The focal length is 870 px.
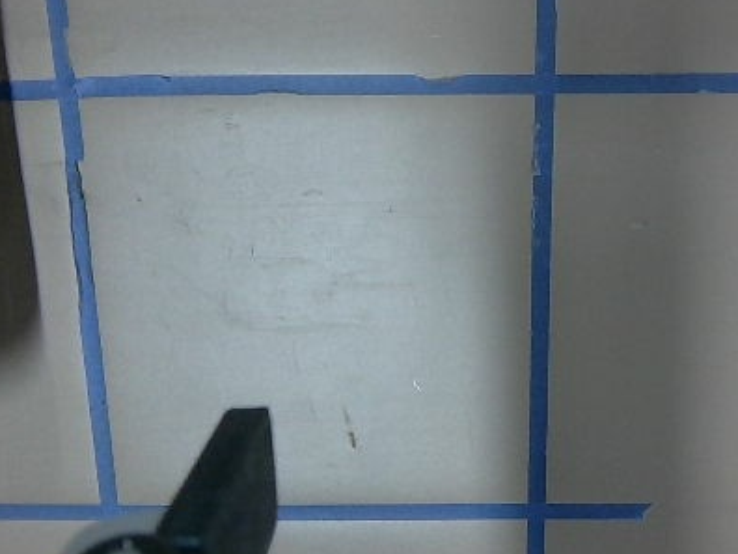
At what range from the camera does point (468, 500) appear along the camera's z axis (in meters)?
0.499

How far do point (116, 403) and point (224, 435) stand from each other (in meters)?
0.389

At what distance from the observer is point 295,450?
0.501 m

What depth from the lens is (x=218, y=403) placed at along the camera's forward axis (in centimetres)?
49.8

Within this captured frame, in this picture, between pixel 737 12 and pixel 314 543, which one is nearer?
pixel 737 12

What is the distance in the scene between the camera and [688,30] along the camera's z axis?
1.337ft

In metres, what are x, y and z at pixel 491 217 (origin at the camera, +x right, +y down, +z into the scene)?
(0.063, -0.031, 0.448)

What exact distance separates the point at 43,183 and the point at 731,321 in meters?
0.368

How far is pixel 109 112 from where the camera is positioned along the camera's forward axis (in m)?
0.456

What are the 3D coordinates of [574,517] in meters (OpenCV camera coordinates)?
(0.116, 0.136, 0.494)

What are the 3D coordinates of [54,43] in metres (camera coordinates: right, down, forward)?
(-0.156, -0.117, 0.448)

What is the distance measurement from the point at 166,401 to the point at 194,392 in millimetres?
17

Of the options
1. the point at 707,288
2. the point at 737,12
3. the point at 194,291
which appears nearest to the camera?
the point at 737,12

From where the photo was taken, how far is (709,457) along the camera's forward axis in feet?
1.554

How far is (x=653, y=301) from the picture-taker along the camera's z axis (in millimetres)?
451

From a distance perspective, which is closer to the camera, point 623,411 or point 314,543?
point 623,411

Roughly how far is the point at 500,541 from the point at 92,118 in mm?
319

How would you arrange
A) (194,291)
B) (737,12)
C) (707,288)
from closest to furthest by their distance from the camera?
1. (737,12)
2. (707,288)
3. (194,291)

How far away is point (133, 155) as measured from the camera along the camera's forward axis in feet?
1.513

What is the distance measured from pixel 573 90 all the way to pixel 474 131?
54mm

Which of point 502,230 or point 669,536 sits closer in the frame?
point 502,230

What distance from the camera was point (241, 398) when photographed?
0.495 metres

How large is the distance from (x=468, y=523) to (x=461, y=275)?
14.7 cm
